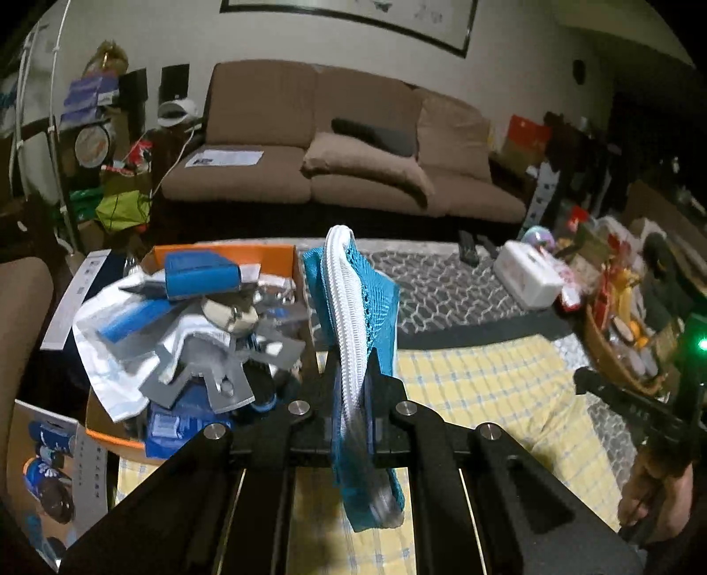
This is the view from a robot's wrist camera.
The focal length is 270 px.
Query: I want to know how far point (144, 343) is from the yellow cloth at (486, 380). Reply in plain English.
Result: approx 46.6 centimetres
Query: Please tell me the depth of the yellow cloth at (486, 380) as seen from the camera. Reply in plain English.
Result: The camera is 38.3 centimetres from the yellow cloth at (486, 380).
Query: quick q: point (224, 246) under 80 centimetres from the cam?
Result: Yes
Query: Give me the range from the camera to point (234, 345). Reply in plain English.
Result: 25.3 centimetres from the camera.
Query: How far off is point (299, 518) from whoever took this picture? Reply in plain English.
Result: Point (299, 518) sits about 20.0 centimetres away.
Query: Give me the range from the camera to point (461, 127). Reply in plain English.
Result: It's 142.9 centimetres away.
Query: Please tell me the depth of point (359, 351) as seen from the camera. Reply in plain English.
Result: It's 10.1 centimetres away.
Query: Point (144, 343) is it farther from camera than point (427, 361)?
Result: No
